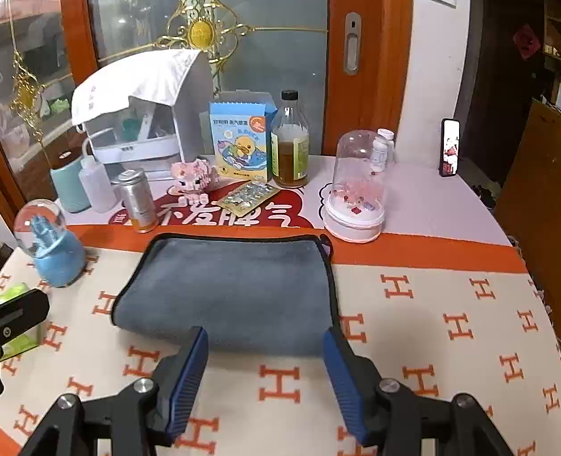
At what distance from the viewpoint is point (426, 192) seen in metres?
0.59

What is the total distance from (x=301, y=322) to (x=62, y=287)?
41.1cm

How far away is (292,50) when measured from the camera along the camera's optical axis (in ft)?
1.86

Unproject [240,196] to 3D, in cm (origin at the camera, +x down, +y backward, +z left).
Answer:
(-6.3, -53.7, 7.8)

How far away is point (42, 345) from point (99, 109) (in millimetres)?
467

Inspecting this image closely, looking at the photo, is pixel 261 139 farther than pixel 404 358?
Yes

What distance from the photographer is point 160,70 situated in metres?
0.44

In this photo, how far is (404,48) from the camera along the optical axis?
497 millimetres

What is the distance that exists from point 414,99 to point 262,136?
40.9 cm

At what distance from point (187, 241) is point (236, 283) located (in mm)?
124

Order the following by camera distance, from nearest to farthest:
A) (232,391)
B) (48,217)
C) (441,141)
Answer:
(232,391) → (48,217) → (441,141)

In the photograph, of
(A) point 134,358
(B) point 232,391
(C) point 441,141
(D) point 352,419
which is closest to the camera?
(D) point 352,419

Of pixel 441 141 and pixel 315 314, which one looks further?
pixel 441 141

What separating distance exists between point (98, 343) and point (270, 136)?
472 millimetres

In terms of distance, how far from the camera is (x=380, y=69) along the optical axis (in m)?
0.55

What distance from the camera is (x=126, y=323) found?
296mm

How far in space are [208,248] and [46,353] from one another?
319 millimetres

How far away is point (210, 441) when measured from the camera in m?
0.21

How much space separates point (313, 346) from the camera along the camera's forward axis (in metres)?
0.29

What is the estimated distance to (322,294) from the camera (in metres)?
0.34

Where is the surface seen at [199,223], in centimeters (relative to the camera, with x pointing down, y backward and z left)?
(-0.9, -48.4, 14.6)

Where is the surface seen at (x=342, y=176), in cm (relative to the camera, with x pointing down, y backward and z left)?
(-8.0, -41.3, -9.5)
